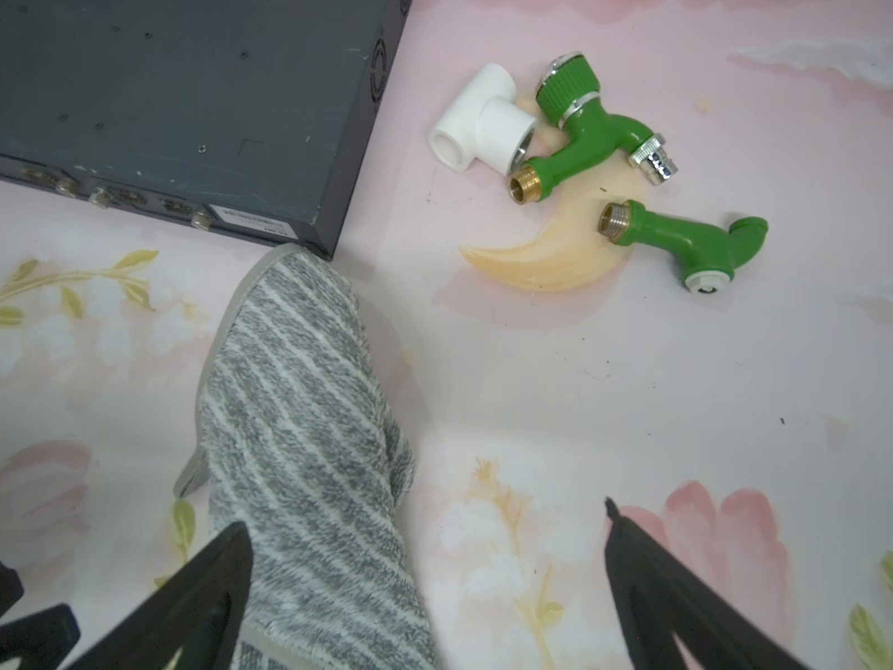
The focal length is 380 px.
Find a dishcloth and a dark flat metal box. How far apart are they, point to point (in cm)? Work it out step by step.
Dishcloth: pixel (301, 406), depth ~ 18.0 cm
Dark flat metal box: pixel (127, 116), depth ~ 23.7 cm
Difference across the image ~ 20.6 cm
Depth difference = 23.7 - 18.0 = 5.7 cm
Straight-line distance = sqrt(difference across the image**2 + depth difference**2) = sqrt(20.6**2 + 5.7**2) = 21.4 cm
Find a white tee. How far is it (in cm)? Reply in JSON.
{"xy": [480, 130], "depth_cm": 24.6}
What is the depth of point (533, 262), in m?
0.26
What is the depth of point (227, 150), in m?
0.23
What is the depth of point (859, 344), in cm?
24.6
